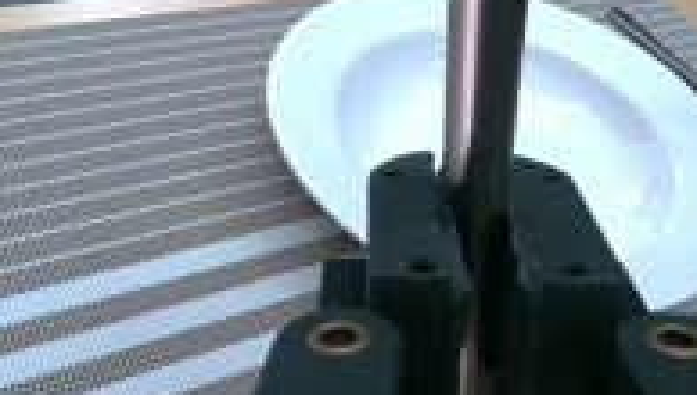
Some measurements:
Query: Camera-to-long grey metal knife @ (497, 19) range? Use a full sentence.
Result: From the look of it, the long grey metal knife @ (497, 19) is 8.6 centimeters from the camera.
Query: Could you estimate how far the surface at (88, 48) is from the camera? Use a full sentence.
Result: The camera is separated from the surface at (88, 48) by 37.3 centimeters.
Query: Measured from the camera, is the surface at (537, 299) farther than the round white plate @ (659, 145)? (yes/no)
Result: no
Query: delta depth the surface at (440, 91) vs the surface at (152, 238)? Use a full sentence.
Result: Relative to the camera, the surface at (440, 91) is deeper than the surface at (152, 238) by 8.0 centimeters.
